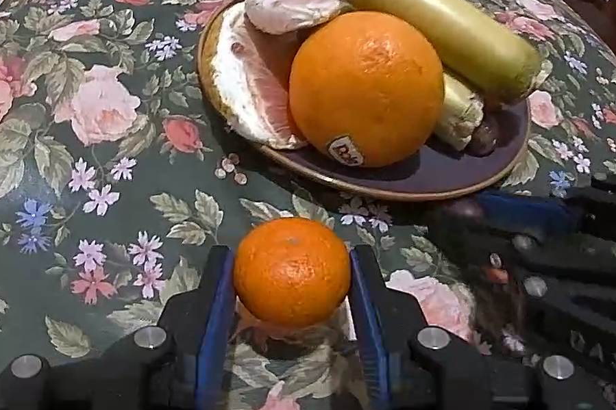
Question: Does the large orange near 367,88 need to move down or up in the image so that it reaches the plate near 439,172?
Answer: down

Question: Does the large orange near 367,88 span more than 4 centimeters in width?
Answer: Yes

